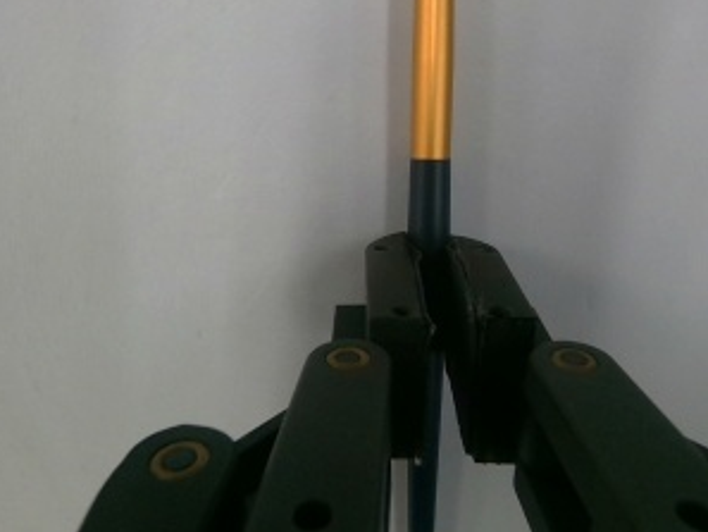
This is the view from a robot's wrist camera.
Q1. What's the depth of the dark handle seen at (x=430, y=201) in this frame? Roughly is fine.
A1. 0.09 meters.

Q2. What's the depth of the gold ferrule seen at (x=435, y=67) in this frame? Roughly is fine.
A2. 0.08 meters.

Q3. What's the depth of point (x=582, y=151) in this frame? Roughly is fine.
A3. 0.10 meters.

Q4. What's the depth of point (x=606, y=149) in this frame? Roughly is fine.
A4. 0.10 meters.

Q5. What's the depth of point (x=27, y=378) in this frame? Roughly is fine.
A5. 0.11 meters.

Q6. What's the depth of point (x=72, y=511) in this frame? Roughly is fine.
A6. 0.12 meters.

